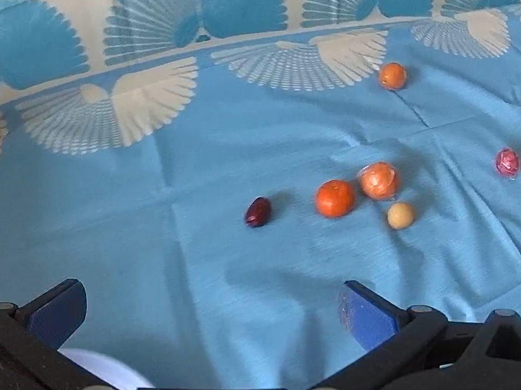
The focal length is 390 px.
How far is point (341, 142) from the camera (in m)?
0.416
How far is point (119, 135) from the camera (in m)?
0.483
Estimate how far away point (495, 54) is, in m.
0.490
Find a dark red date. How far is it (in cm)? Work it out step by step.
Location: (258, 212)
Edges: (250, 226), (267, 199)
Size in the image = √((267 - 250)² + (226 - 199)²) = 32 px
Physical size ≈ 3.1 cm
Depth = focal length × physical size / size in the image = 390 × 3.1 / 32 = 37.8 cm
